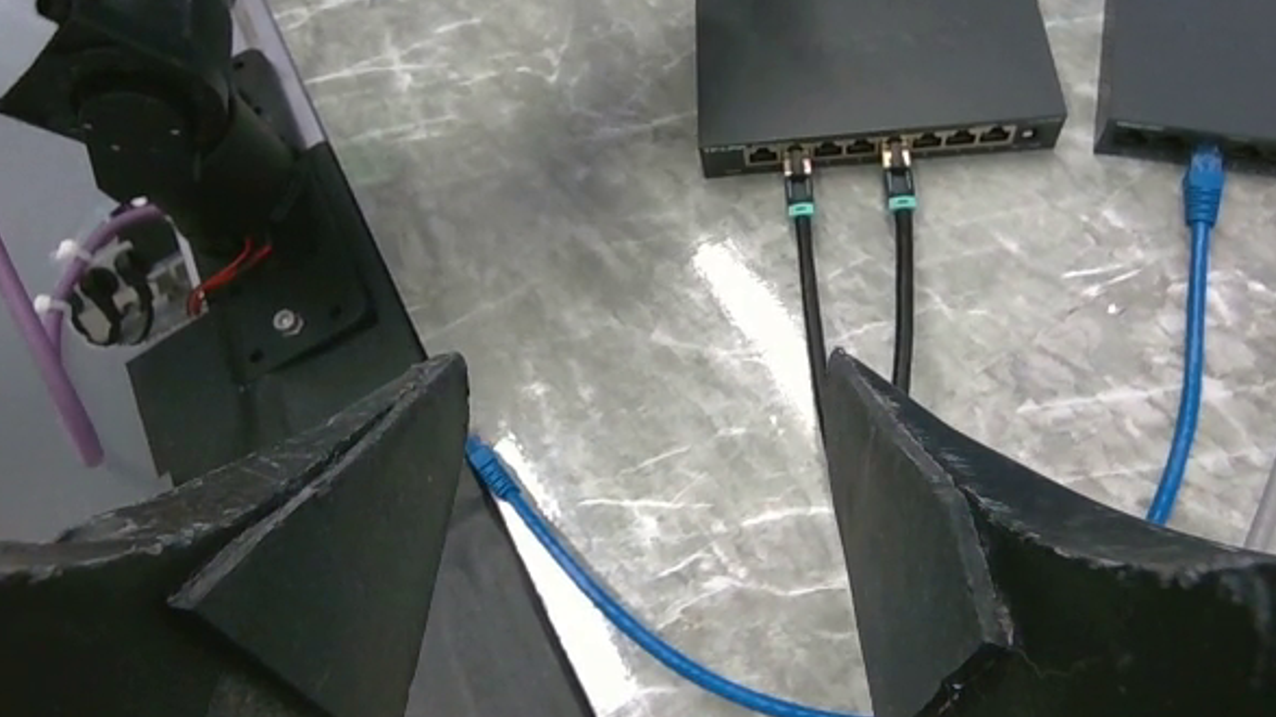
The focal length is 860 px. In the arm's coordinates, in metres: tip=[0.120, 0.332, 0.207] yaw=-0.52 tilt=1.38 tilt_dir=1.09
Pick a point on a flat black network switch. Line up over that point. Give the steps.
Flat black network switch: pixel (870, 51)
Where the gripper would land: (754, 571)
Offset right in the image ≈ 0.065 m
Offset up in the image ≈ 0.221 m
Image right, in the arm's axes = (cos(yaw), sin(yaw)) = (cos(-0.52), sin(-0.52)) = (0.868, -0.497)
Image up, in the arm's axes = (-sin(yaw), cos(yaw)) = (0.497, 0.868)
Move = offset right * image right + offset up * image up = 0.065 * (0.868, -0.497) + 0.221 * (0.497, 0.868) = (0.166, 0.160) m
Target = tip + move = (0.120, 0.332) + (0.166, 0.160) = (0.286, 0.492) m
Distance to move = sqrt(0.166^2 + 0.160^2) = 0.231 m
Lined up to begin with (within 0.02 m)? 0.231 >= 0.02, so no
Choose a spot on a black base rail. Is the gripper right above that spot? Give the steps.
Black base rail: pixel (522, 683)
Where the gripper would land: (754, 571)
Offset right in the image ≈ -0.086 m
Offset up in the image ≈ -0.039 m
Image right, in the arm's axes = (cos(yaw), sin(yaw)) = (cos(-0.52), sin(-0.52)) = (0.868, -0.497)
Image up, in the arm's axes = (-sin(yaw), cos(yaw)) = (0.497, 0.868)
Move = offset right * image right + offset up * image up = -0.086 * (0.868, -0.497) + (-0.039) * (0.497, 0.868) = (-0.094, 0.009) m
Target = tip + move = (0.120, 0.332) + (-0.094, 0.009) = (0.026, 0.341) m
Distance to move = sqrt((-0.094)^2 + 0.009^2) = 0.094 m
Lined up (within 0.02 m)? 0.094 >= 0.02, so no
